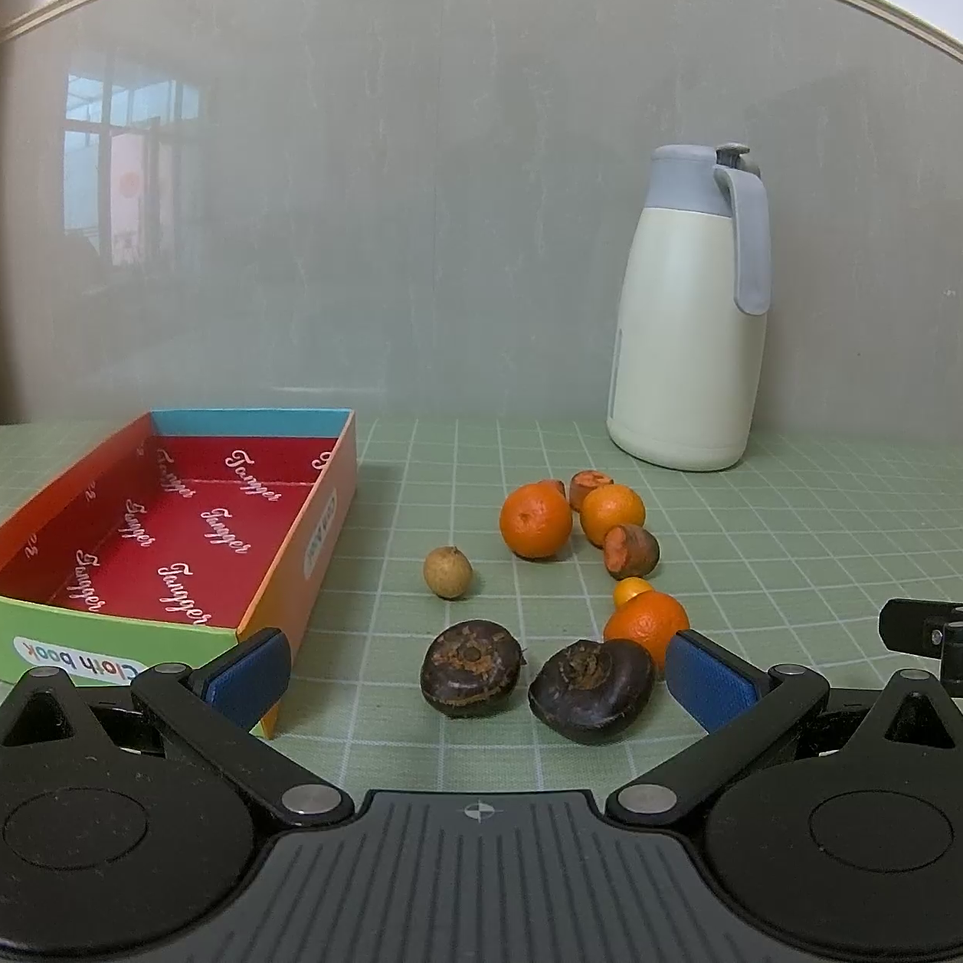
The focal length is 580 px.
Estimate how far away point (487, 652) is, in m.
0.22
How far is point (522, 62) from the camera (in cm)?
41.7
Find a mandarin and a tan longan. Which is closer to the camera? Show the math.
Mandarin: pixel (645, 627), depth ~ 23.0 cm
Tan longan: pixel (448, 571), depth ~ 28.5 cm
Compare the depths: 23.0 < 28.5
Answer: mandarin
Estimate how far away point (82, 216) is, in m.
0.47
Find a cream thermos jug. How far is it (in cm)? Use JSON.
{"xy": [691, 312], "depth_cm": 39.5}
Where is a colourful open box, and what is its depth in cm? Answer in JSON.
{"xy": [150, 535], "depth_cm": 32.6}
